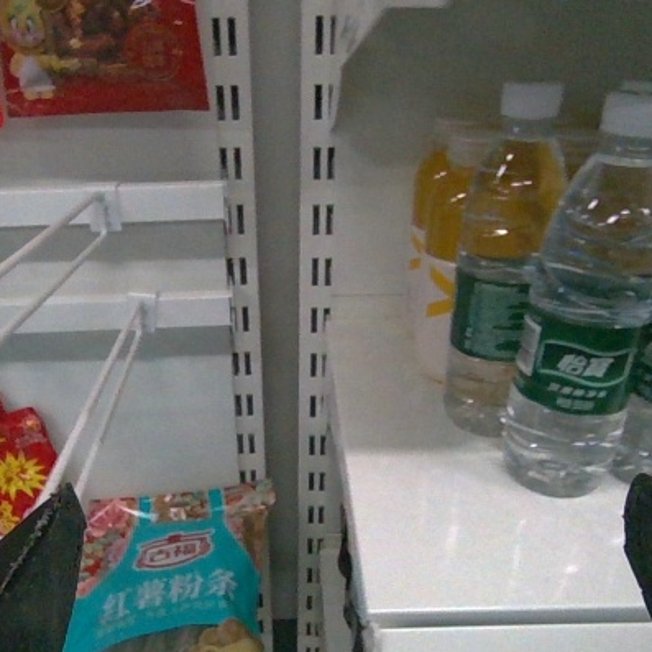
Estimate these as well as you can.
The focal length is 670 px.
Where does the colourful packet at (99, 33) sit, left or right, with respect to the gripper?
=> Left.
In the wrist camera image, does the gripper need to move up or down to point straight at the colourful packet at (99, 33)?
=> Up.
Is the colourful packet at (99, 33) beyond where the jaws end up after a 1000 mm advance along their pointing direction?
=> No.
